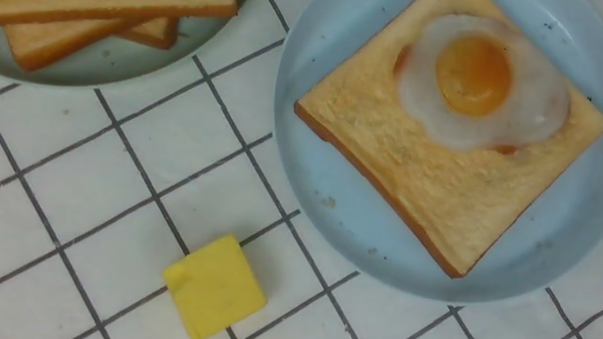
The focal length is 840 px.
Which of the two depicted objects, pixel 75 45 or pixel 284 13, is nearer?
pixel 75 45

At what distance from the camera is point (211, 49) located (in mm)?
425

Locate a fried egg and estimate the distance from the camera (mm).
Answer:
(478, 84), 412 mm

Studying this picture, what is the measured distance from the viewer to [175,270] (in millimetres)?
376

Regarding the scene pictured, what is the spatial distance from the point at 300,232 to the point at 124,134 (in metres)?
0.10

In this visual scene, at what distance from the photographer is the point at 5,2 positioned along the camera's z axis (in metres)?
0.37

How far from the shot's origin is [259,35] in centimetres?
42.9

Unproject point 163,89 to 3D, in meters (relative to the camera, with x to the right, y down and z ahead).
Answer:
(-0.068, -0.040, 0.419)

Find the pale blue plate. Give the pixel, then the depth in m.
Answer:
(353, 18), 0.435 m

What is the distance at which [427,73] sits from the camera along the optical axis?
0.41 metres

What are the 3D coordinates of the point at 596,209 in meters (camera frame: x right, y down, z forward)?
(0.150, 0.021, 0.421)

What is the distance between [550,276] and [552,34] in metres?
0.13

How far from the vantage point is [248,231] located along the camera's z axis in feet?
1.35

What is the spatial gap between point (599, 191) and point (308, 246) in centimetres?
15.3

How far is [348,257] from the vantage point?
0.40 metres

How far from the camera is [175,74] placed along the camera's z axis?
420mm
